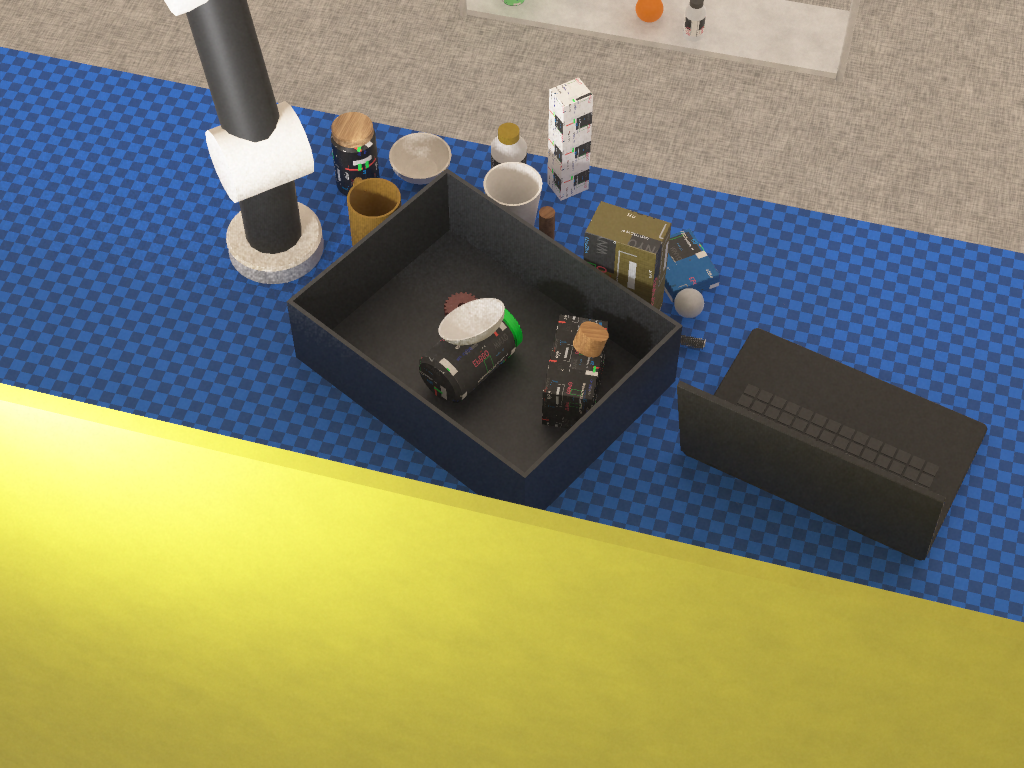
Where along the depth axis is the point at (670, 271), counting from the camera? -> roughly 238 centimetres
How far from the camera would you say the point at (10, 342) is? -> roughly 234 centimetres
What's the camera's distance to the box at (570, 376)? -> roughly 221 centimetres
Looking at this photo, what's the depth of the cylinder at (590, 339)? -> roughly 220 centimetres
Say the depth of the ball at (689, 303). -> roughly 233 centimetres
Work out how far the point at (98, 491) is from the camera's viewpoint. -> roughly 198 centimetres
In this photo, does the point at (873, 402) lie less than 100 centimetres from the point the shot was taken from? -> no
